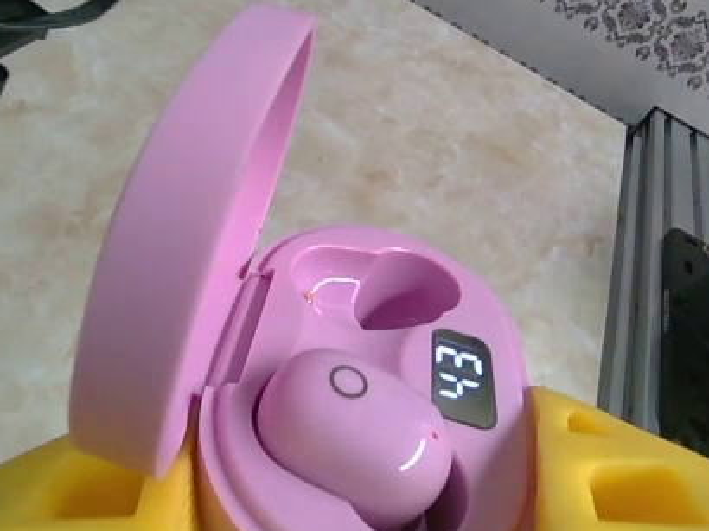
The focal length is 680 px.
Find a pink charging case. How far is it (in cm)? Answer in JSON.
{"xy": [191, 324], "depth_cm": 6.0}
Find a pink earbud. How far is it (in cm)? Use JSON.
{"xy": [344, 424], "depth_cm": 6.6}
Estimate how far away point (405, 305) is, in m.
0.107
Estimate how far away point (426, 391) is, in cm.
8.0
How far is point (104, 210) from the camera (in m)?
0.346
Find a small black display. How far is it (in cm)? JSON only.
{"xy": [464, 393], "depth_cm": 8.2}
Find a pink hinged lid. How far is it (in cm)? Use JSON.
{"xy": [194, 199], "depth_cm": 6.0}
